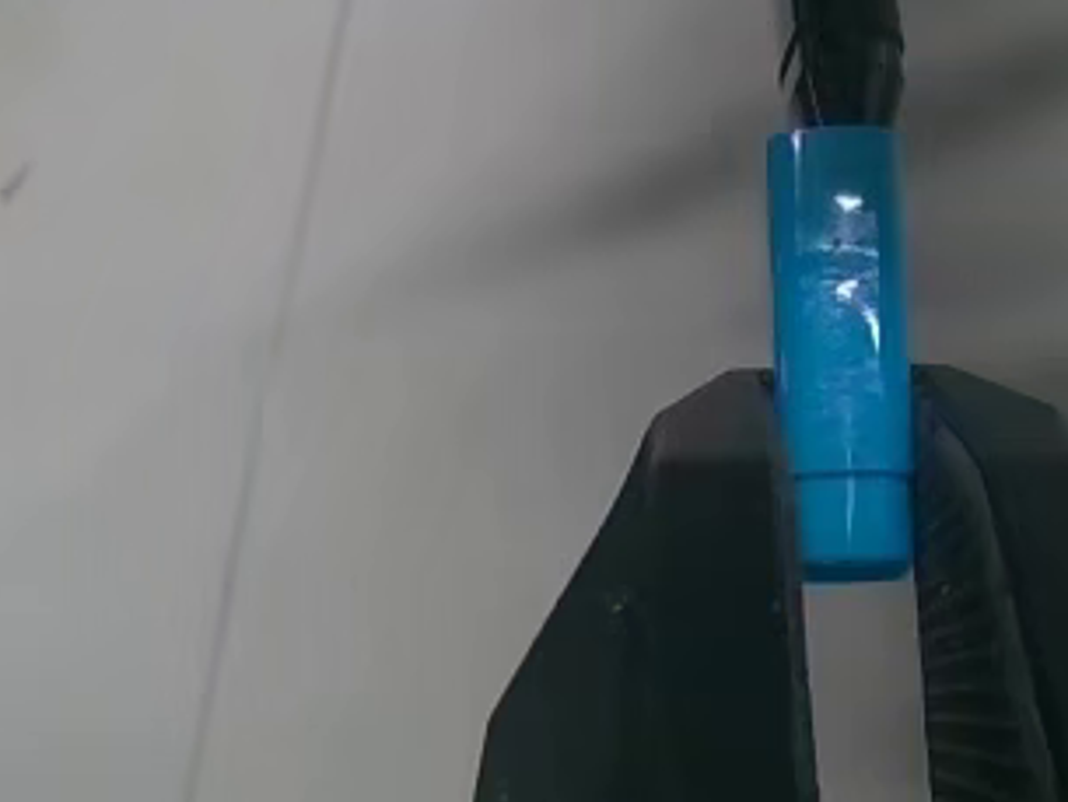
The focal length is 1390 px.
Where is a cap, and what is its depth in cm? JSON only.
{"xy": [842, 348], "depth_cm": 9.9}
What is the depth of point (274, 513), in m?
0.239
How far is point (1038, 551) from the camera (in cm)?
7.3
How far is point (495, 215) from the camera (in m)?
0.235
